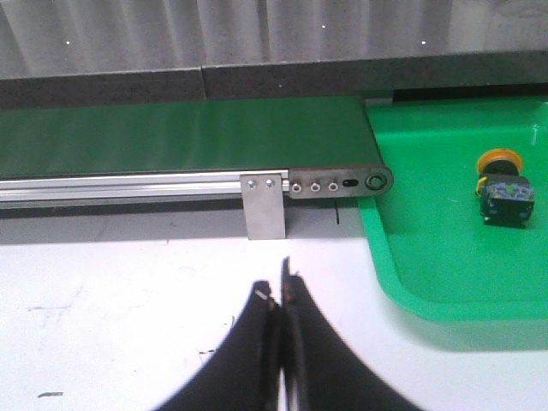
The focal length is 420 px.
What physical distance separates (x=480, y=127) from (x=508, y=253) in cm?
22.2

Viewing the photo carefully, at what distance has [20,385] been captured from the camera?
0.269 metres

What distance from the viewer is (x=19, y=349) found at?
29.3 centimetres

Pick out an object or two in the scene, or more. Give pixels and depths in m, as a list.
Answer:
- metal bracket (263, 206): 0.351 m
- button (502, 187): 0.363 m
- green tray (427, 273): 0.325 m

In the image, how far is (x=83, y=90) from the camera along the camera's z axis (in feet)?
1.677

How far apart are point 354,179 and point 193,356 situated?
0.576 ft

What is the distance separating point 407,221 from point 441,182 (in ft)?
0.256

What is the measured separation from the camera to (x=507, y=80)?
48.0cm

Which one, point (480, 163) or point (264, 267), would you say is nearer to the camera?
point (264, 267)

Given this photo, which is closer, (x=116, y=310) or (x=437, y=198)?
(x=116, y=310)

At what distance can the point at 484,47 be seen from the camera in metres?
0.481

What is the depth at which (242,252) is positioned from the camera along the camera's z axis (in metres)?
0.362

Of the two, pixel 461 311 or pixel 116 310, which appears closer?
pixel 461 311

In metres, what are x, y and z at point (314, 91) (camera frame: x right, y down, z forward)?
(0.052, -0.124, 0.500)

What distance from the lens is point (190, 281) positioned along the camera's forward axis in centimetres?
33.8

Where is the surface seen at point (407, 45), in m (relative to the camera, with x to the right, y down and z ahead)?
(0.165, -0.181, 0.515)

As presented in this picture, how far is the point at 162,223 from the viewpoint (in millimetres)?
402
